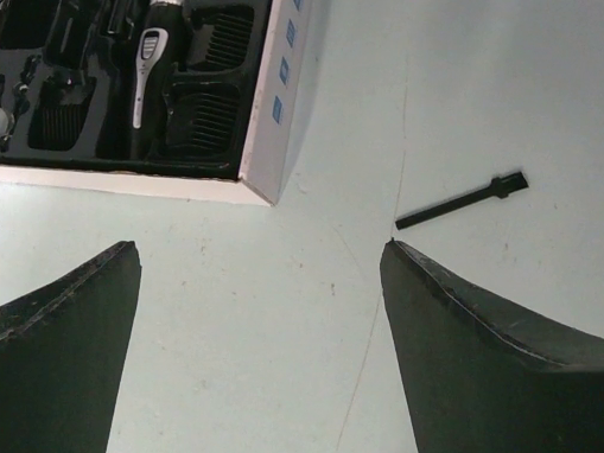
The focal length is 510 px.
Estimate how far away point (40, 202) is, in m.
0.43
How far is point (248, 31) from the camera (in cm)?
34.4
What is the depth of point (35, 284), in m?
0.41
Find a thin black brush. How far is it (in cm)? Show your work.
Position in the image: (461, 202)
Edge pixels: (396, 222), (526, 178)
Size in the image = sqrt((526 - 396)**2 + (222 - 178)**2) = 137 px
Real size ~ 8.0 cm
Depth = focal length * real size / size in the image = 510 * 8.0 / 137 = 29.8 cm
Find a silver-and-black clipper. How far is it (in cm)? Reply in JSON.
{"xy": [152, 56], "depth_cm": 36.8}
